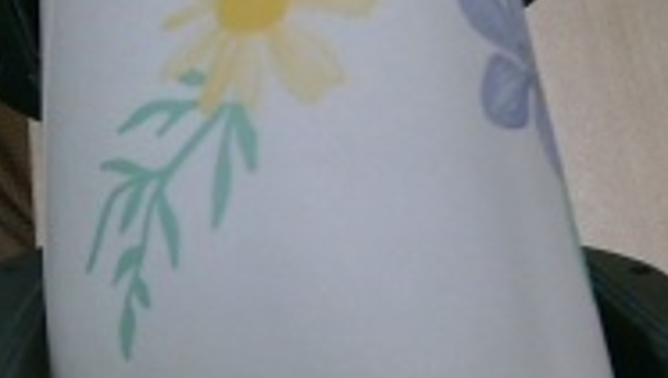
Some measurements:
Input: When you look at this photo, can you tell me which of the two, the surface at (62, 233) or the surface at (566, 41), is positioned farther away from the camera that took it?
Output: the surface at (566, 41)
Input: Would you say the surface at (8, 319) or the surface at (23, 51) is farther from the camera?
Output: the surface at (23, 51)
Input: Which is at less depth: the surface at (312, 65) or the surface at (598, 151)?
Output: the surface at (312, 65)
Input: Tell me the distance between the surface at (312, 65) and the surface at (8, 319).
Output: about 3.7 cm
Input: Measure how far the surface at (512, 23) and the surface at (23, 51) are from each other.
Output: about 5.6 cm
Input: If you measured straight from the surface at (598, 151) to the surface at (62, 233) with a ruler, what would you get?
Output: about 13.2 cm
